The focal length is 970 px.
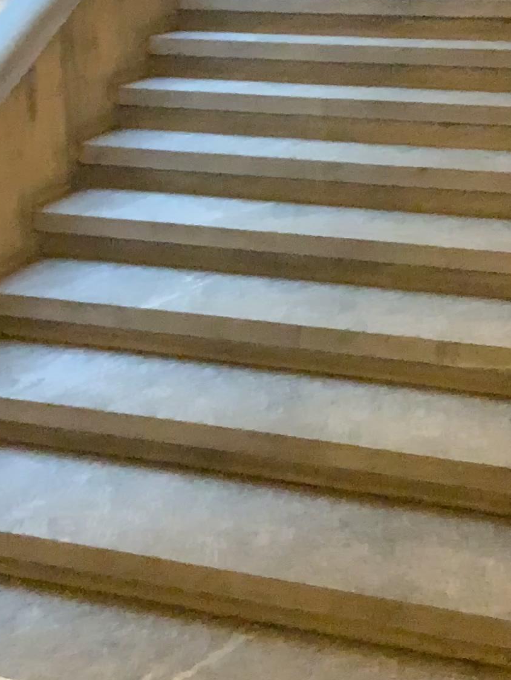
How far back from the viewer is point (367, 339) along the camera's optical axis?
252cm

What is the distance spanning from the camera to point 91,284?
2.79 metres

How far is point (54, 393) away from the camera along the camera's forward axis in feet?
8.15

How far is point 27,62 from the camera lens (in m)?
2.90

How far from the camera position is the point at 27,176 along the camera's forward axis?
9.71 ft

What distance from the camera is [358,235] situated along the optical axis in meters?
2.84

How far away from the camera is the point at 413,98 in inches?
131

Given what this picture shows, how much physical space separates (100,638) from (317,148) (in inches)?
69.1

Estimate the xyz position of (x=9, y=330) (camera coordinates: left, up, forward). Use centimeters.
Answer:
(71, 3, 281)

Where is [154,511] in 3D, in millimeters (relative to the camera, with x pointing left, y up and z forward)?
(228, -386, 2245)

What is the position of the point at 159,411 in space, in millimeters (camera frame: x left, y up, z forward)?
(237, -175, 2415)

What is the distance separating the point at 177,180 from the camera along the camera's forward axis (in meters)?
3.13

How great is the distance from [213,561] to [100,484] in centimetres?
41

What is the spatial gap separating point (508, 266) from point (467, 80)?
1.00 m

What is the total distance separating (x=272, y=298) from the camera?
271cm

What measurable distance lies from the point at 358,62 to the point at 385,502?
6.03 ft
